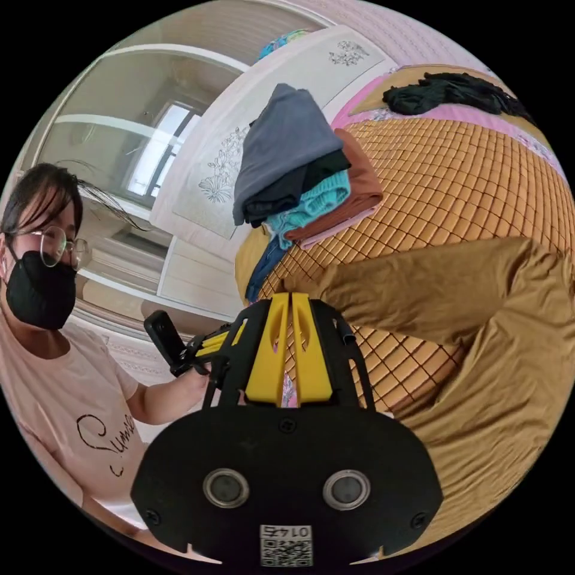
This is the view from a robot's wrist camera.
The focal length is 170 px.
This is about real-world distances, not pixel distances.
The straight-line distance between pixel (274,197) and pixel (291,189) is 39 millimeters.
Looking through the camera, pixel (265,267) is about 543 millimeters away.
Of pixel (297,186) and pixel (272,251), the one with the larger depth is pixel (272,251).
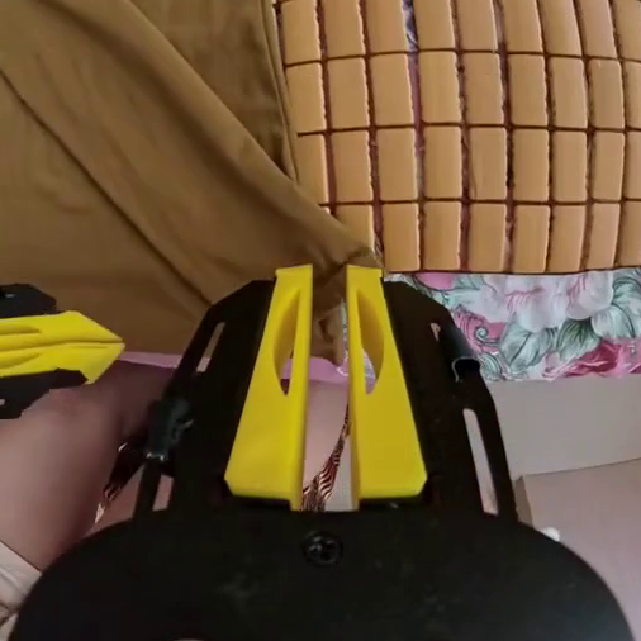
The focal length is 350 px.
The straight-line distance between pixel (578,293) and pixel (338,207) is 158 millimeters.
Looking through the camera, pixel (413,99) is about 159 millimeters away.
